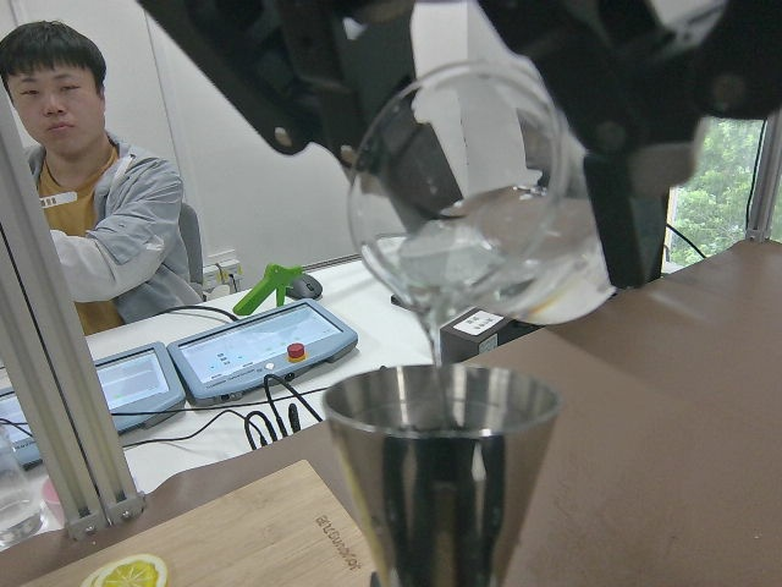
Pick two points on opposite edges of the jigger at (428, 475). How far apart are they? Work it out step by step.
Actual size: about 3.7 cm
Edges: (343, 475), (538, 475)
Apparent size = 538 - 343 = 195 px
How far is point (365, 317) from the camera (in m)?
1.164
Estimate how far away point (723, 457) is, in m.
0.584
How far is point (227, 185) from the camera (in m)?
2.528
